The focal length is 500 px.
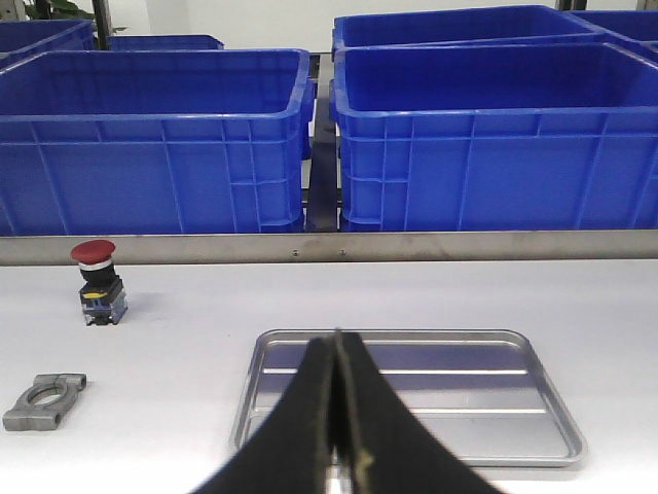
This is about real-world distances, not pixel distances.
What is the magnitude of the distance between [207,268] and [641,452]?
0.450 metres

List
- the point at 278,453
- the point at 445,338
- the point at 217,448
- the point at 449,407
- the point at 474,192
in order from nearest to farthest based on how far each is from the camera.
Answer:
the point at 278,453
the point at 217,448
the point at 449,407
the point at 445,338
the point at 474,192

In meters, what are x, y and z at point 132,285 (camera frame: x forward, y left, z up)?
(0.566, 0.216, -0.056)

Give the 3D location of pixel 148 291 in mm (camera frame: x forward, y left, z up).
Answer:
(553, 193, -61)

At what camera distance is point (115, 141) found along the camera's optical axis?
552 mm

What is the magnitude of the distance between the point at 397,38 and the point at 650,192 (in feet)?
2.177

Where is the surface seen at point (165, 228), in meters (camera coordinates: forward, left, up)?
(0.613, 0.194, 0.008)

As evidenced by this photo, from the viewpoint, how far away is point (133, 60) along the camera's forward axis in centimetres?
80.6

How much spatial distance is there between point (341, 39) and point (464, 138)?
440mm

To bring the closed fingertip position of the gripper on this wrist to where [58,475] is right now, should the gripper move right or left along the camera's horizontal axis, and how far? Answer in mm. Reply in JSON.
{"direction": "left", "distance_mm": 177}

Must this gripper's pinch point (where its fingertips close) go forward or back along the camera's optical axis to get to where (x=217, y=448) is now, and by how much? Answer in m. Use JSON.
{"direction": "forward", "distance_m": 0.235}

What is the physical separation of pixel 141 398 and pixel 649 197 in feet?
1.852

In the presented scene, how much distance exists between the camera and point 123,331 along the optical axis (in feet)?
1.586

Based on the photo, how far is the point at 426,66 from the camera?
0.802 metres

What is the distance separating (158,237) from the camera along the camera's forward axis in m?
0.608

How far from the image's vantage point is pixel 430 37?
1.079 metres

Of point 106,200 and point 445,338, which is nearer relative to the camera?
point 445,338

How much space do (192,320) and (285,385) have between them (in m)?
0.140

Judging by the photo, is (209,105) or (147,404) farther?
(209,105)

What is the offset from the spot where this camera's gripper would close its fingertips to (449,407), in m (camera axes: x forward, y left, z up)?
(0.262, -0.089, -0.096)

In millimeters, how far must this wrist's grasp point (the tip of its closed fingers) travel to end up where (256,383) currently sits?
308

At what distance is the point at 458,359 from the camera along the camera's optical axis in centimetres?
42.8

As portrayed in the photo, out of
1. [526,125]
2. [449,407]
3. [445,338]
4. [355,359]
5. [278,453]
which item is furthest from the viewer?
[526,125]

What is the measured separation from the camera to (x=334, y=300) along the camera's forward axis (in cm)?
52.6

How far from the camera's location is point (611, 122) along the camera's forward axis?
1.737 ft

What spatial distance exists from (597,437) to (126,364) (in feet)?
1.212

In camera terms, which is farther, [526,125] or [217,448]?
[526,125]
